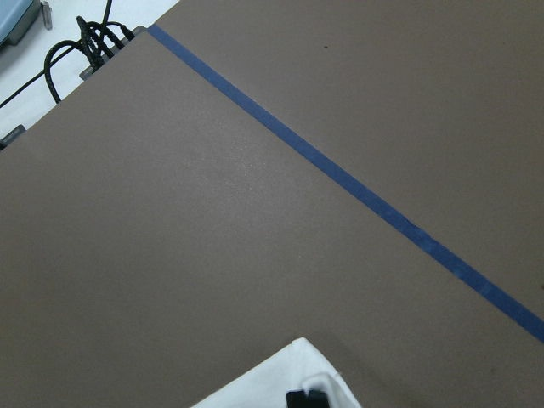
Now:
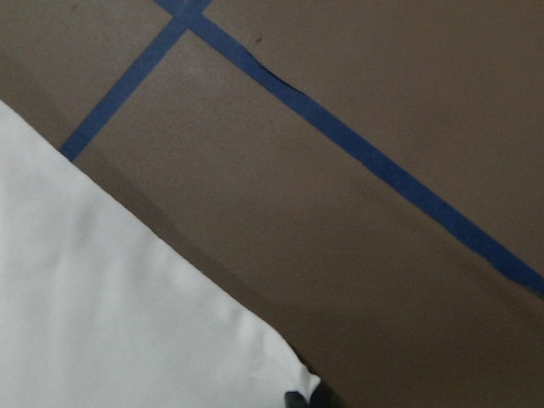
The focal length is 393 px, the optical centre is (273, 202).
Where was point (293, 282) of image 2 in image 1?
out of view
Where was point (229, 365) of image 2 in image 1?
out of view
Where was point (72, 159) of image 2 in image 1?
out of view
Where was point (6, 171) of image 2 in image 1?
out of view
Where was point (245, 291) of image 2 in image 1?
out of view
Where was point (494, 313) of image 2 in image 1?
out of view
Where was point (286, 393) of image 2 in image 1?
out of view
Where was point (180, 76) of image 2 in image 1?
out of view
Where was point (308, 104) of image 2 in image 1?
out of view
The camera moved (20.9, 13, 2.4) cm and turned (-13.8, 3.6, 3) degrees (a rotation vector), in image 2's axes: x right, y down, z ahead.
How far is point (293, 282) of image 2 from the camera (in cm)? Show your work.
Match in image 1: out of view, so can't triangulate
Estimated depth ≈ 17.4 cm
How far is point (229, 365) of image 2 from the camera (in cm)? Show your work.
Match in image 1: out of view, so can't triangulate
Estimated depth ≈ 16.8 cm
